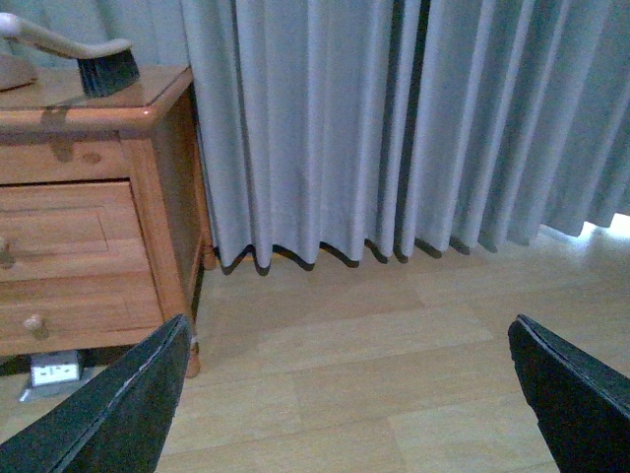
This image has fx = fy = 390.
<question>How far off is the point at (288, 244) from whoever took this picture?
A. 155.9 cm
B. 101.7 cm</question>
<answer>B. 101.7 cm</answer>
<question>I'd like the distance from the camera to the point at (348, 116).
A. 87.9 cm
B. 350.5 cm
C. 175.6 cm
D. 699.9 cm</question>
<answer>A. 87.9 cm</answer>
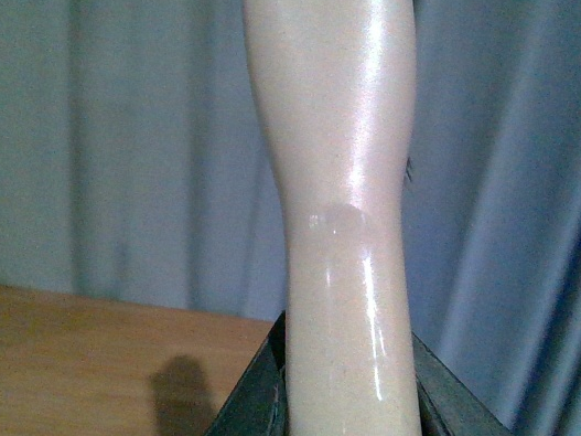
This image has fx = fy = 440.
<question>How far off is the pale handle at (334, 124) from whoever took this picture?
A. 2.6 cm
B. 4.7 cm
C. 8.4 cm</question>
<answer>C. 8.4 cm</answer>
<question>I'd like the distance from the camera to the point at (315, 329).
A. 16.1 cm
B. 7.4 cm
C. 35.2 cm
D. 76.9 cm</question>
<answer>B. 7.4 cm</answer>
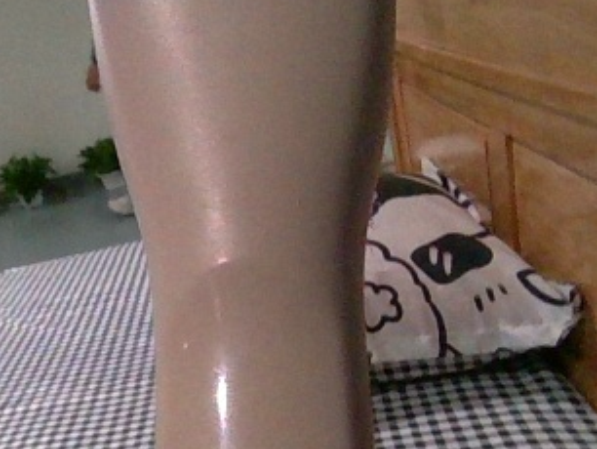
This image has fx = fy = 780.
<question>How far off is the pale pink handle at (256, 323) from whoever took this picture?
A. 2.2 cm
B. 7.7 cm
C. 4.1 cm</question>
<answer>B. 7.7 cm</answer>
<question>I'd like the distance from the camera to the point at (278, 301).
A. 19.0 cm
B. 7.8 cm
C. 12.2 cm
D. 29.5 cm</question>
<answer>B. 7.8 cm</answer>
